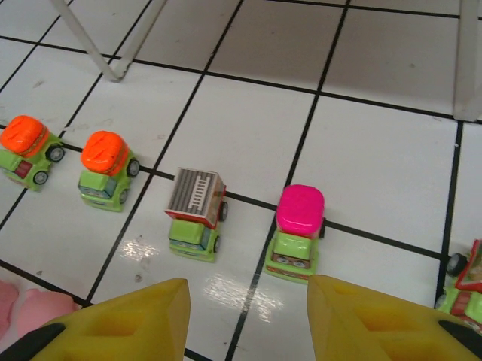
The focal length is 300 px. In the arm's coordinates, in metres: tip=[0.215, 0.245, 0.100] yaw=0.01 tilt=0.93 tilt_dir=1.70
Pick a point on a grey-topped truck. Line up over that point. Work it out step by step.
Grey-topped truck: pixel (196, 214)
Where the gripper would land: (272, 310)
Offset right in the picture ≈ -0.037 m
Offset up in the picture ≈ 0.048 m
Picture right, in the arm's axes = (cos(yaw), sin(yaw)) = (cos(0.01), sin(0.01)) = (1.000, 0.010)
Picture up, in the arm's axes = (-sin(yaw), cos(yaw)) = (-0.010, 1.000)
Move = offset right · picture right + offset up · picture up = -0.037 · (1.000, 0.010) + 0.048 · (-0.010, 1.000) = (-0.037, 0.048) m
Goal = tip + move = (0.215, 0.245) + (-0.037, 0.048) = (0.178, 0.293) m
Distance to move = √((-0.037)² + 0.048²) = 0.061 m
Lined up before moving (within 0.02 m)? 0.061 ≥ 0.02, so no
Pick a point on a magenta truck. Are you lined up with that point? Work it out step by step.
Magenta truck: pixel (297, 234)
Where the gripper would land: (272, 310)
Offset right in the picture ≈ 0.018 m
Offset up in the picture ≈ 0.036 m
Picture right, in the arm's axes = (cos(yaw), sin(yaw)) = (cos(0.01), sin(0.01)) = (1.000, 0.010)
Picture up, in the arm's axes = (-sin(yaw), cos(yaw)) = (-0.010, 1.000)
Move = offset right · picture right + offset up · picture up = 0.018 · (1.000, 0.010) + 0.036 · (-0.010, 1.000) = (0.018, 0.036) m
Goal = tip + move = (0.215, 0.245) + (0.018, 0.036) = (0.233, 0.281) m
Distance to move = √(0.018² + 0.036²) = 0.040 m
Lined up (within 0.02 m)? 0.040 ≥ 0.02, so no
